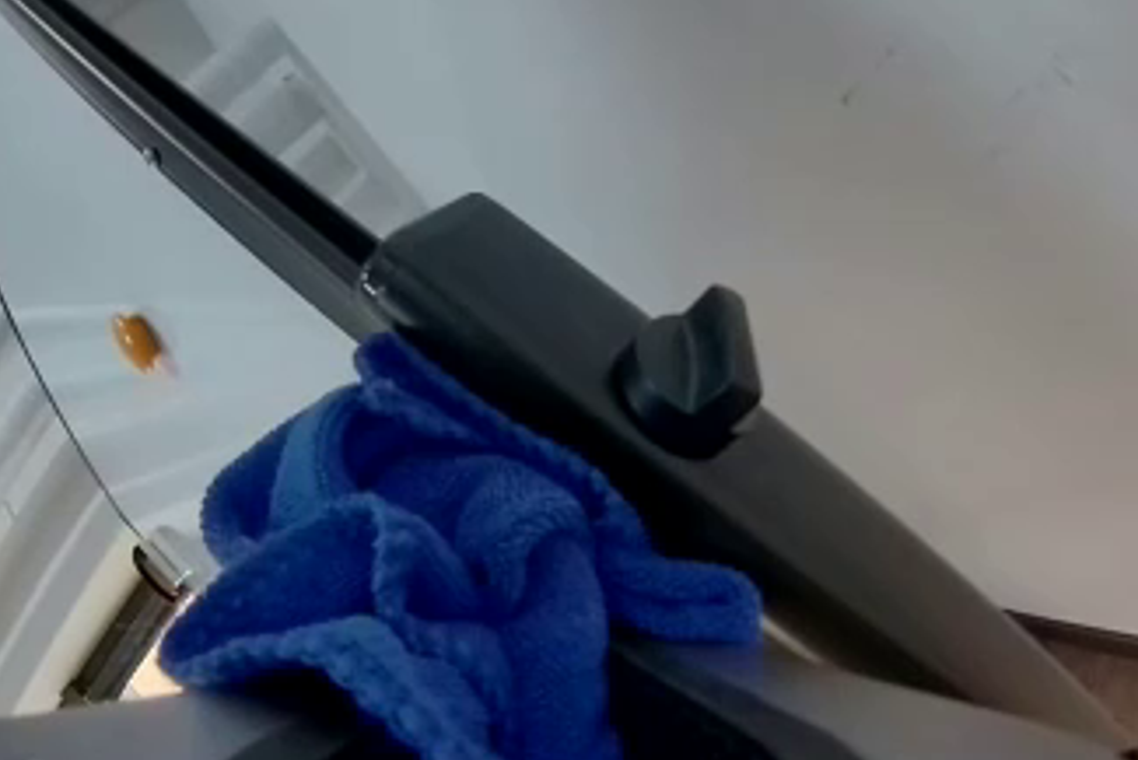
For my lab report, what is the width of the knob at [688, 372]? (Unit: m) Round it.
0.03 metres
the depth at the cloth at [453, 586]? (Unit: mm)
85 millimetres
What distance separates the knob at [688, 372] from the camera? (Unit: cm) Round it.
10 centimetres
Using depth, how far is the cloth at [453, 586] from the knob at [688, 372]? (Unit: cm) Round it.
6 centimetres
